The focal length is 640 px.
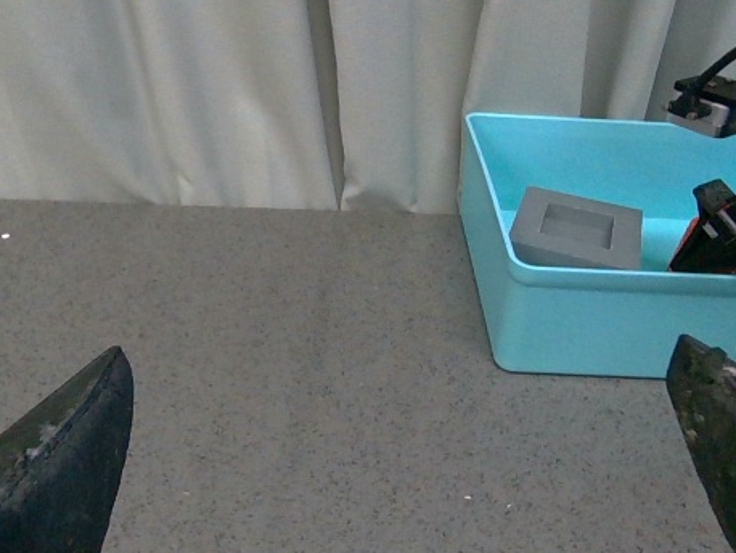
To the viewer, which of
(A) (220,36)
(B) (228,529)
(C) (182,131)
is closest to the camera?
(B) (228,529)

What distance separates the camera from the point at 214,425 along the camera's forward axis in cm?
42.2

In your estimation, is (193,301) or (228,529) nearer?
(228,529)

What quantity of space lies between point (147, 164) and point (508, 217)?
0.36 meters

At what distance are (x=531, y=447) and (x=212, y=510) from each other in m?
0.20

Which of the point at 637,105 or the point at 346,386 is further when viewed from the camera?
the point at 637,105

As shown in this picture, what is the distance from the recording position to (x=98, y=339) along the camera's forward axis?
0.48 meters

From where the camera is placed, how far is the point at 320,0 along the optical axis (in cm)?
53.7

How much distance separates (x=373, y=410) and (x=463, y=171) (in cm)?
26.5

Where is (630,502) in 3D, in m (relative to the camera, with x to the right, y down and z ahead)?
(0.157, 0.135, 0.398)

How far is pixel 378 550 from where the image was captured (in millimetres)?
362

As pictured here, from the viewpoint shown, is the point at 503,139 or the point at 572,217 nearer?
the point at 572,217

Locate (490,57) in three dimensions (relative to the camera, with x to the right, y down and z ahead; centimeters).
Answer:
(10.7, -19.2, 55.7)

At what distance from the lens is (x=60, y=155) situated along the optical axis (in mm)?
602

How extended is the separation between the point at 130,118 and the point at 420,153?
0.922ft

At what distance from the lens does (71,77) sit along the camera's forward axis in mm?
553

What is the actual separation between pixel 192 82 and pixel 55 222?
0.630 ft

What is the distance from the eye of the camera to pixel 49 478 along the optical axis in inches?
2.87

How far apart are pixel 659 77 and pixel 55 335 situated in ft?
1.89

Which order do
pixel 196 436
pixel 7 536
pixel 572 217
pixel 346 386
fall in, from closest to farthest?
pixel 7 536 < pixel 196 436 < pixel 346 386 < pixel 572 217

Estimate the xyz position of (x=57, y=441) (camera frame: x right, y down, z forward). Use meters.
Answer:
(-0.037, 0.020, 0.075)

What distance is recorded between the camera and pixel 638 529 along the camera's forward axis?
38.4 centimetres

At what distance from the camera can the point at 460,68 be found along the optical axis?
22.94 inches
